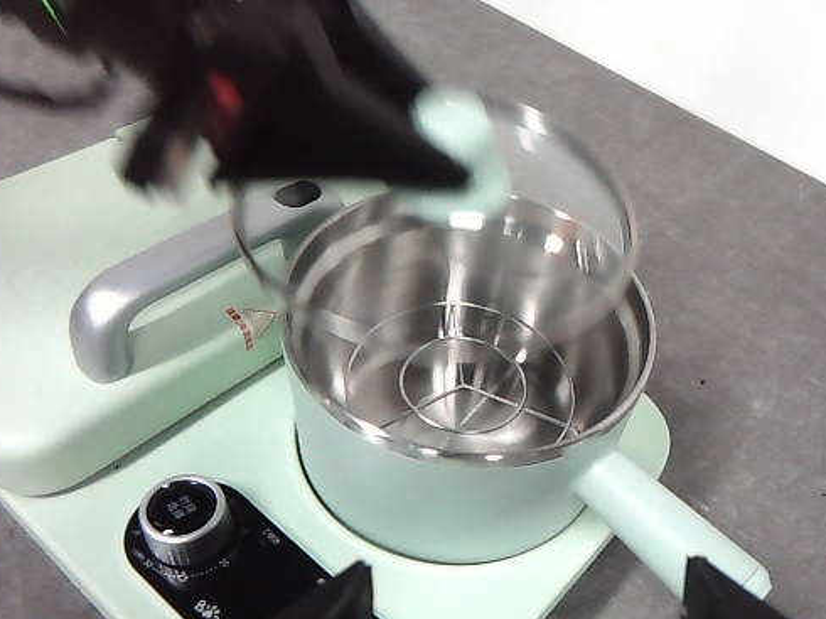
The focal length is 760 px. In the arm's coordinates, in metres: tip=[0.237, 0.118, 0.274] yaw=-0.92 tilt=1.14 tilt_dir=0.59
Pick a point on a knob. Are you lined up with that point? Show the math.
Knob: at (186, 523)
Spot straight below the gripper: below the picture
Gap right in the picture: about -0.119 m
Gap up in the picture: about 0.113 m
Picture right, in the arm's axes = (cos(yaw), sin(yaw)) = (cos(-0.92), sin(-0.92)) = (0.606, -0.796)
Picture up, in the arm's axes = (-sin(yaw), cos(yaw)) = (0.796, 0.606)
Move = gap right * picture right + gap up * picture up = -0.119 * (0.606, -0.796) + 0.113 * (0.796, 0.606) = (0.018, 0.163) m
New position = tip + move = (0.237, 0.118) + (0.018, 0.163) = (0.255, 0.281) m
Distance to move = sqrt(0.018^2 + 0.163^2) = 0.164 m
Lined up (within 0.02 m)? 0.164 >= 0.02, so no
